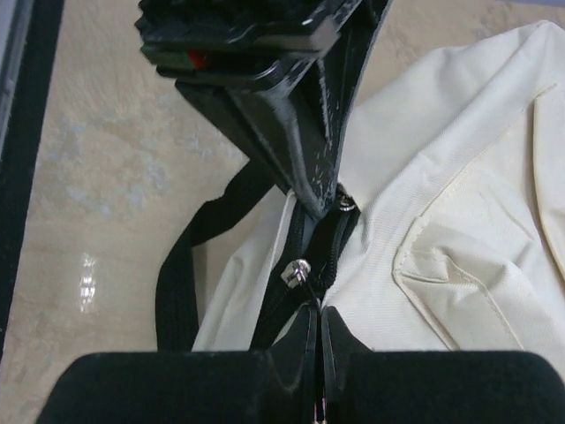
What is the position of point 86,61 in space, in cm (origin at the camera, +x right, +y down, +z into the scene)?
(-15.0, -11.6, 31.4)

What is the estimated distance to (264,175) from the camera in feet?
0.92

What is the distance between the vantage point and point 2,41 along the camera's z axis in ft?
1.02

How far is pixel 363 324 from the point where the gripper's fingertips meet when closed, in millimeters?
78

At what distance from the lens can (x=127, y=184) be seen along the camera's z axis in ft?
0.91

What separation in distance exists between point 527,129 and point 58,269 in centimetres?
35.5

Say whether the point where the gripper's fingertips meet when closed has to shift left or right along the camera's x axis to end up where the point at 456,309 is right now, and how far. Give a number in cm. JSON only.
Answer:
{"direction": "right", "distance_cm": 9.3}

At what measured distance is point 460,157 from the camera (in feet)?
0.88

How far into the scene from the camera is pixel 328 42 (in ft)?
0.34

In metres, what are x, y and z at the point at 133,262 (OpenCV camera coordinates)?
(-0.094, 0.032, 0.255)

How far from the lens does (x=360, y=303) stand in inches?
8.58

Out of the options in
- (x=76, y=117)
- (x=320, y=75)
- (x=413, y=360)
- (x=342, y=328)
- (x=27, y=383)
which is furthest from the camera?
(x=76, y=117)

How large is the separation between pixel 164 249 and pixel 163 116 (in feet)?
0.34

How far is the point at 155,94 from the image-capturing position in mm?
307

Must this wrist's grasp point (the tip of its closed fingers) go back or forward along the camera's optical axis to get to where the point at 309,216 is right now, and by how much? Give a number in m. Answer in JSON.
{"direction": "forward", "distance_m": 0.033}

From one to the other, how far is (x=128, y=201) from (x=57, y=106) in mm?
94

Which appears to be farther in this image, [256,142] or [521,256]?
[521,256]

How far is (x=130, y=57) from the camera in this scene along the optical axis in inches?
12.55

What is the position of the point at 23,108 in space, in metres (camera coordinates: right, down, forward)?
(-0.184, -0.074, 0.296)

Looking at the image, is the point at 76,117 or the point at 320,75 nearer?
the point at 320,75

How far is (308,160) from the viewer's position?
149 mm

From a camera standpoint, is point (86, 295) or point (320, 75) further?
point (86, 295)

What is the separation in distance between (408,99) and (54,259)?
0.26 m

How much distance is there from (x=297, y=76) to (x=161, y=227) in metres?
0.18

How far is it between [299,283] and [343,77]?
8.6 cm

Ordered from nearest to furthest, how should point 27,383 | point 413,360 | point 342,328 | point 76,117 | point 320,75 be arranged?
point 413,360, point 342,328, point 320,75, point 27,383, point 76,117

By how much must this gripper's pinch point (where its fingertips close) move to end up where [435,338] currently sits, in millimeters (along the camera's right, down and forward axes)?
(77, 38, 74)
